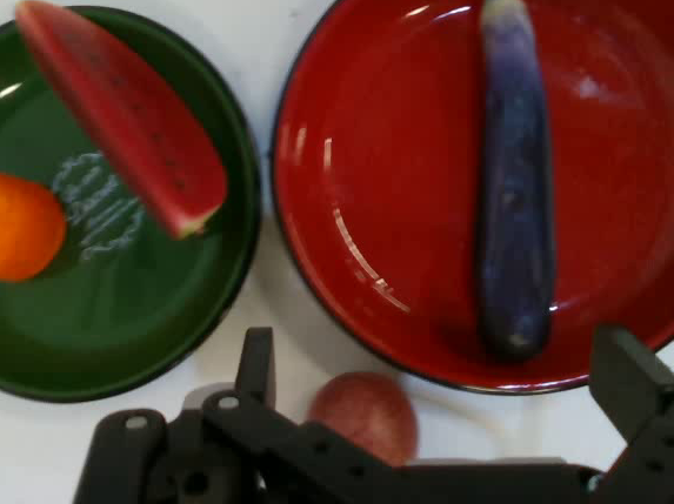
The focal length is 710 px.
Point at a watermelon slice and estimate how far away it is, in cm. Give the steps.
Pixel: (122, 116)
Edges: (50, 4), (211, 216)
Size in pixels = √((211 - 50)² + (216 - 4)²) = 266 px
Real size ≈ 13.4 cm
Depth = focal length × real size / size in pixels = 710 × 13.4 / 266 = 35.8 cm
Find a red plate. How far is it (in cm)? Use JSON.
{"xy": [392, 175], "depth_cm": 40.5}
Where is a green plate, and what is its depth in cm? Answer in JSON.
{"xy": [99, 345], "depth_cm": 41.6}
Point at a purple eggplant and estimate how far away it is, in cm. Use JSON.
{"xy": [512, 175], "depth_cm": 36.9}
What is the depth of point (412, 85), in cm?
40.6
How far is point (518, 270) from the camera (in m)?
0.366
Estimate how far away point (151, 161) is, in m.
0.344
